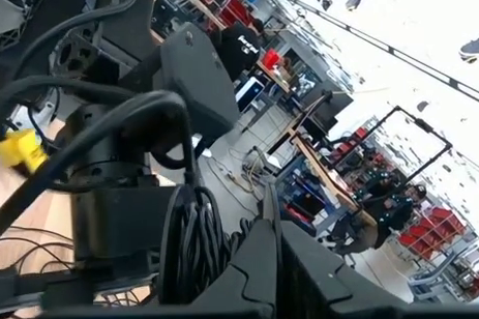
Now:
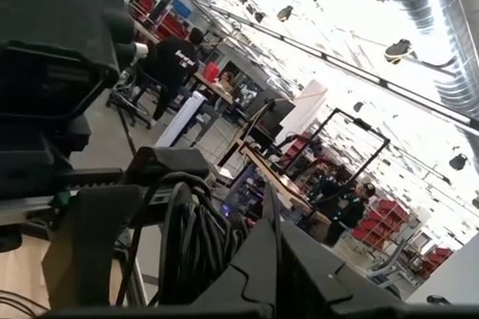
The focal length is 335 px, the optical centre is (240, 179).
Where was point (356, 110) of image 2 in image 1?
[419, 109]
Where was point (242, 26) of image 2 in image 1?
[307, 13]
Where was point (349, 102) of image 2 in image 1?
[412, 100]
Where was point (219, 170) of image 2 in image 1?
[268, 158]
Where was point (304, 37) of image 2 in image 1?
[372, 29]
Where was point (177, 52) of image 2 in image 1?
[240, 37]
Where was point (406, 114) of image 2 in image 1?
[476, 119]
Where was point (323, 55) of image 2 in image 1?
[390, 49]
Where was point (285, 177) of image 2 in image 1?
[333, 172]
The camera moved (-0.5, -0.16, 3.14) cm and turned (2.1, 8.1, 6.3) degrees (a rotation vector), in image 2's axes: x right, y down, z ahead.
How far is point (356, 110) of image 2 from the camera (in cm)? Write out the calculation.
In image 1: (419, 109)
Lens distortion: small
With the camera's turn undone = (419, 109) rotated by (-2.1, -8.1, -6.3) degrees = (354, 110)
Disparity in x = 354 - 356 = -2 px, too small to triangulate
Estimated depth ≈ 473.6 cm
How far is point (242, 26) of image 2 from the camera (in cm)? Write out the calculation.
In image 1: (307, 13)
Lens distortion: small
With the camera's turn undone = (307, 13) rotated by (-2.1, -8.1, -6.3) degrees = (241, 27)
Disparity in x = 241 - 242 = -1 px, too small to triangulate
Estimated depth ≈ 522.2 cm
